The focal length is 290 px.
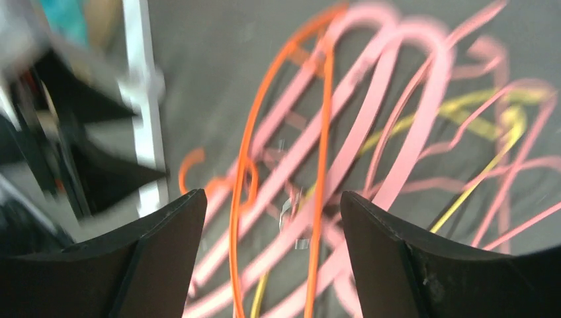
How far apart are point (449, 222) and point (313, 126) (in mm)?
158

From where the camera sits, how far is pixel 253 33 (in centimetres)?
35.7

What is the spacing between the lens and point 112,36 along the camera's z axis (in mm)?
438

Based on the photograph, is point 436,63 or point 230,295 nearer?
point 436,63

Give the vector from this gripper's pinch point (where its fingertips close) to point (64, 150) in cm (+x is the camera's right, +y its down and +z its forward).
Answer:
(-14.2, -2.6, 4.4)

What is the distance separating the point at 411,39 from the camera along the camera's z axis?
0.289m

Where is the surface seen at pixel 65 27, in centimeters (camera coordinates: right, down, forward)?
(-28.6, -18.2, 38.2)

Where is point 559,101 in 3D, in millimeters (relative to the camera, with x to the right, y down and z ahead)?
(245, -53, 246)

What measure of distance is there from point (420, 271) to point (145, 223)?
3.30 inches

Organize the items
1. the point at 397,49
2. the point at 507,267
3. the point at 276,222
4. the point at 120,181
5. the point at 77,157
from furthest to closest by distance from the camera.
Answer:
the point at 276,222, the point at 397,49, the point at 120,181, the point at 77,157, the point at 507,267

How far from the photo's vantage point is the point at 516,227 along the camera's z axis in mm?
246

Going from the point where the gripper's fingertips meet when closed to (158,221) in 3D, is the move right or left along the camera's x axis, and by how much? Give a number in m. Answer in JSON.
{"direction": "left", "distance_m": 0.038}

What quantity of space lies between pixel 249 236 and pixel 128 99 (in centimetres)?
24.2

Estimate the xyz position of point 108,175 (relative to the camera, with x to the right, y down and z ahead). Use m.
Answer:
(-0.139, 0.010, 0.235)

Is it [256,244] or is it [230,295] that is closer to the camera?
[230,295]

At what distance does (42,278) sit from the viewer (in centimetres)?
4.7

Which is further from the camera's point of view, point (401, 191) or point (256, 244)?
point (256, 244)

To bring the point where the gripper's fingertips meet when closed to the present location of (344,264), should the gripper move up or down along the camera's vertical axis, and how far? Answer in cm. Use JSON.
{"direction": "down", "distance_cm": 7.4}

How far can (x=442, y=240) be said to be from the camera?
0.082 metres

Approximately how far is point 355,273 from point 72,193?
220mm

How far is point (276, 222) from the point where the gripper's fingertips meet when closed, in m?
0.176

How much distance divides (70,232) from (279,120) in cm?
36.0

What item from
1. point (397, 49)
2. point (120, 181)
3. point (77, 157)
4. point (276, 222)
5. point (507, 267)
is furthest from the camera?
point (276, 222)

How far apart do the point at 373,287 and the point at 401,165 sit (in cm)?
18.2

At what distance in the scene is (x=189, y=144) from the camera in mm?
369

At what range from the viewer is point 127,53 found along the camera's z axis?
0.399 m

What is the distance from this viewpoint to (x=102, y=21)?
1.422 feet
